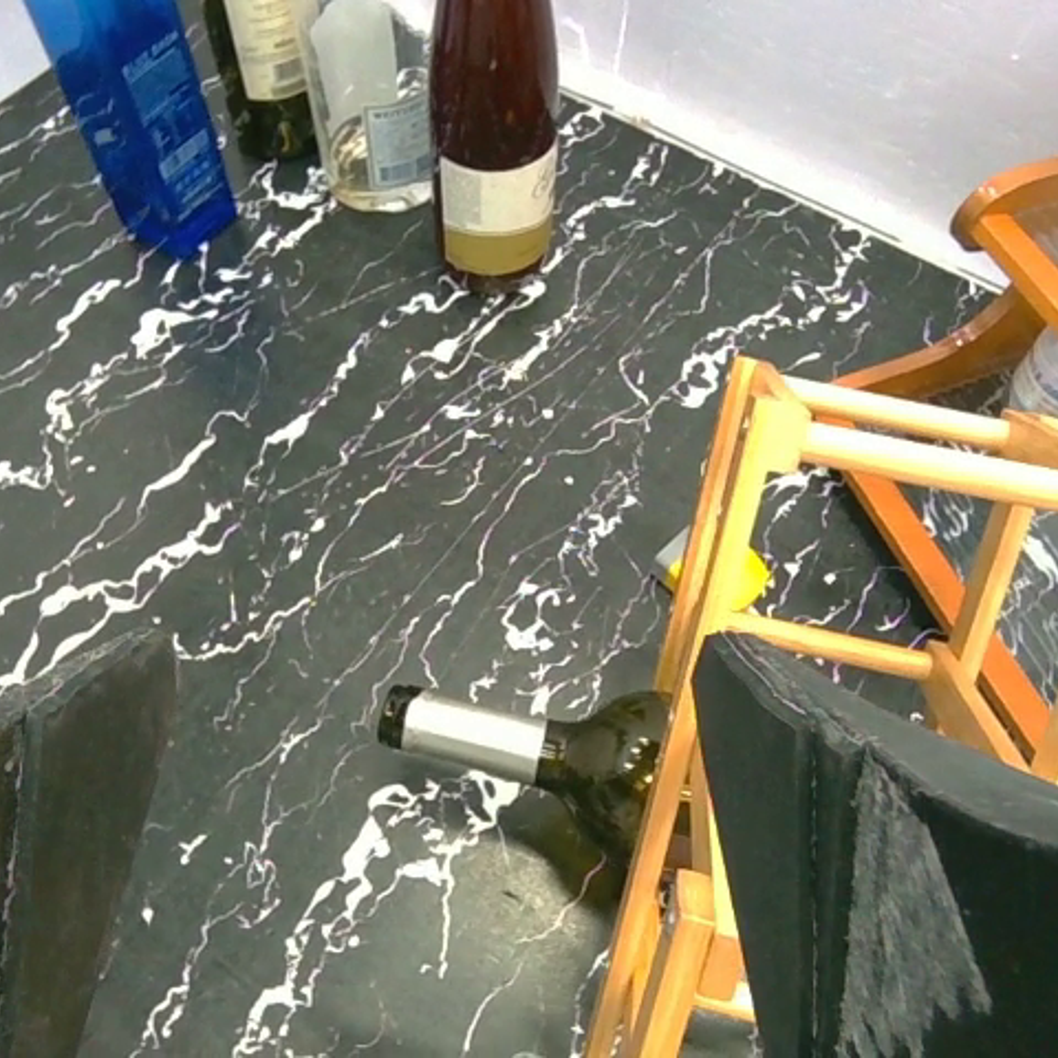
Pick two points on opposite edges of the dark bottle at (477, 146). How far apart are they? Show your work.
True size ≈ 6.8 cm
Edges: (435, 146), (556, 146)
Size in the image = 556 - 435 = 121 px
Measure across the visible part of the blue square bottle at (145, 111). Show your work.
True size ≈ 7.6 cm
Edges: (85, 138), (200, 88)
Size in the image = √((200 - 85)² + (138 - 88)²) = 125 px
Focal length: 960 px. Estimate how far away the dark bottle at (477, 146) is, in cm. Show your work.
Distance from the camera = focal length · true size / size in the image = 960 · 6.8 / 121 = 54.0 cm
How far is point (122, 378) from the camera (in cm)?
59.5
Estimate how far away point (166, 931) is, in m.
0.443
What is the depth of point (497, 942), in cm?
44.0
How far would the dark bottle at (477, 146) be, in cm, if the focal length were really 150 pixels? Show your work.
Distance from the camera = focal length · true size / size in the image = 150 · 6.8 / 121 = 8.4 cm
